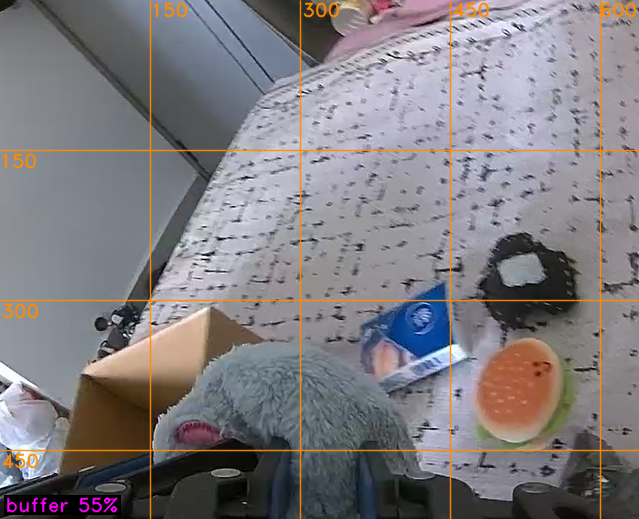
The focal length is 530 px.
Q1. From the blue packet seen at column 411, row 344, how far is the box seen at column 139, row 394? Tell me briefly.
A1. Approximately 23.3 cm.

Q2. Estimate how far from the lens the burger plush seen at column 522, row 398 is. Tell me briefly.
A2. 23.7 cm, roughly.

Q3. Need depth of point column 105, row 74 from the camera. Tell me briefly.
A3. Maybe 159.4 cm.

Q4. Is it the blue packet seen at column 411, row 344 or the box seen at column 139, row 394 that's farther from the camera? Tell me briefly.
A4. I'd go with the box.

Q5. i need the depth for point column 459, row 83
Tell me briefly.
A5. 51.2 cm, roughly.

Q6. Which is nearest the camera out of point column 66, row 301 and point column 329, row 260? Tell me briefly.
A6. point column 329, row 260

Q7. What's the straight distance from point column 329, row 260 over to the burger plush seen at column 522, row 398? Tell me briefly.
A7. It's about 24.7 cm.

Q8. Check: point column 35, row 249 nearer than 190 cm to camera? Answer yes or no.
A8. yes

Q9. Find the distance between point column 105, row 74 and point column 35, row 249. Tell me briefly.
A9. Best guess: 63.1 cm.

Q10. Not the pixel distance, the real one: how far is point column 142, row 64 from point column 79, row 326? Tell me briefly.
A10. Roughly 82.8 cm in a straight line.

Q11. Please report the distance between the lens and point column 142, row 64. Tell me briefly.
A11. Around 154.0 cm.

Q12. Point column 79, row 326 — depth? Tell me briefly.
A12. I'd estimate 145.4 cm.

